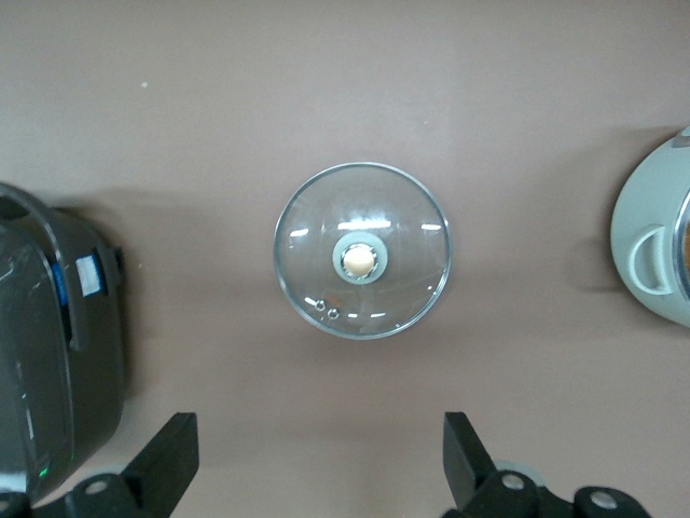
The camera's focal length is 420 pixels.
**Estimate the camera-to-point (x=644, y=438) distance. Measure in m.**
approx. 0.583 m

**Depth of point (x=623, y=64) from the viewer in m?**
approx. 0.508 m

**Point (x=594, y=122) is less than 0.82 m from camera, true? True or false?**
true

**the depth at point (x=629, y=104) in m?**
approx. 0.514 m

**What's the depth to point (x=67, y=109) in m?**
approx. 0.561 m

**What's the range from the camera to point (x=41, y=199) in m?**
approx. 0.583 m

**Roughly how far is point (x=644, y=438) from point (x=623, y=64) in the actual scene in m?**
approx. 0.502 m

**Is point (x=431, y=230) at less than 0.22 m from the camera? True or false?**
false

